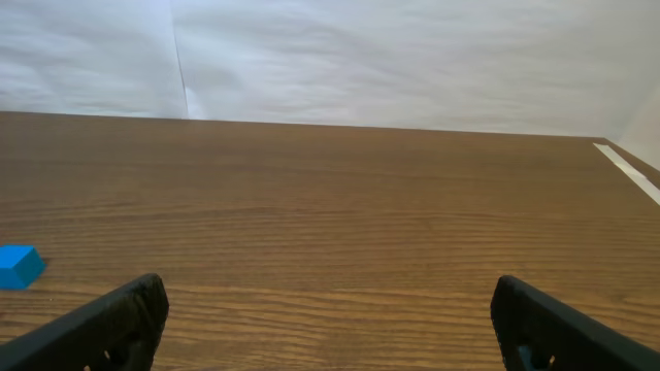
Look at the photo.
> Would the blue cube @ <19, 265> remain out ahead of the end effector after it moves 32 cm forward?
No.
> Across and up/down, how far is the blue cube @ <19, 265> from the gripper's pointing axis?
Move the gripper 26.8 cm left and 12.0 cm down.
